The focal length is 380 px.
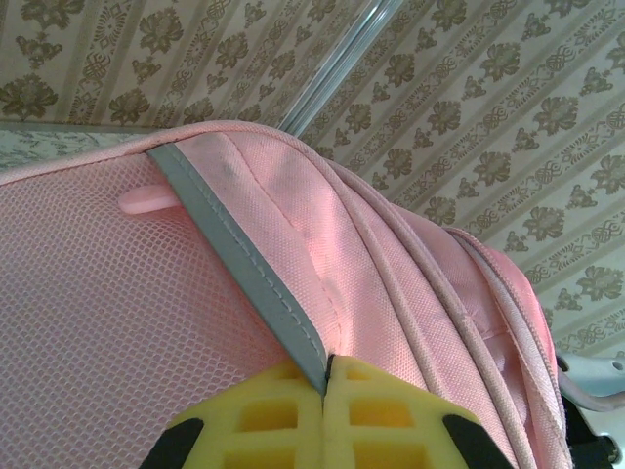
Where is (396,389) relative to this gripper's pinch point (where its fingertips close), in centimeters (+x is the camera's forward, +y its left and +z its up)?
(-2.1, -1.4, 0.5)

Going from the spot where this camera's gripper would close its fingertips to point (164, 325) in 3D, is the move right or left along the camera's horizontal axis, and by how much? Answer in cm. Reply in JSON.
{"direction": "left", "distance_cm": 4.8}

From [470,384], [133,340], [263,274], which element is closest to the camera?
[263,274]

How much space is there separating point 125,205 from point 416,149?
2.512 feet

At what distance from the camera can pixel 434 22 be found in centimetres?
74.8

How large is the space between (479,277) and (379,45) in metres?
0.785

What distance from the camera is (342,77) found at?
87.2 centimetres

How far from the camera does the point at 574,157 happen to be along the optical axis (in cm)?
66.8

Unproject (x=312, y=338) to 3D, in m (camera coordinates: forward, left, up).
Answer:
(0.083, 0.001, -0.023)

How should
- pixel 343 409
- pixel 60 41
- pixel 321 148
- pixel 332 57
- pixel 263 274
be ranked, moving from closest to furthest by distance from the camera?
pixel 343 409
pixel 263 274
pixel 60 41
pixel 332 57
pixel 321 148

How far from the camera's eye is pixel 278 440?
5.9cm

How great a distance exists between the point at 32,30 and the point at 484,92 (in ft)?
2.337

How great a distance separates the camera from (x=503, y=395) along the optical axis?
13.5cm

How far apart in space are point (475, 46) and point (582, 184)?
0.322m

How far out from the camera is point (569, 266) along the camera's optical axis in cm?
70.1

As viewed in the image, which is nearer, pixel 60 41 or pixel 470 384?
pixel 470 384

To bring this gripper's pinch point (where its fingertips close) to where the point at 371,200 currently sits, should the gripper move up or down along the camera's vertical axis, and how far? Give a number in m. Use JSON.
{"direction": "up", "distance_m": 0.048}

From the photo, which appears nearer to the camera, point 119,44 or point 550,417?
point 550,417

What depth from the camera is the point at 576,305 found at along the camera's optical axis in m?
0.706

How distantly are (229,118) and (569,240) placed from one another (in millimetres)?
706

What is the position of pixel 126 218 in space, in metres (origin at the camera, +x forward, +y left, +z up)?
(0.121, 0.061, 0.005)

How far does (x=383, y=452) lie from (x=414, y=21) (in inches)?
34.21

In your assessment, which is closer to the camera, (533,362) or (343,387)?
(343,387)

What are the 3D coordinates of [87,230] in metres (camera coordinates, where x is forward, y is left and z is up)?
(0.119, 0.072, 0.002)

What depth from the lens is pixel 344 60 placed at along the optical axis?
2.771 feet

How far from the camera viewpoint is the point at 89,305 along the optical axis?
0.380ft

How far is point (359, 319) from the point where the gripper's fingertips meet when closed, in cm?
3.8
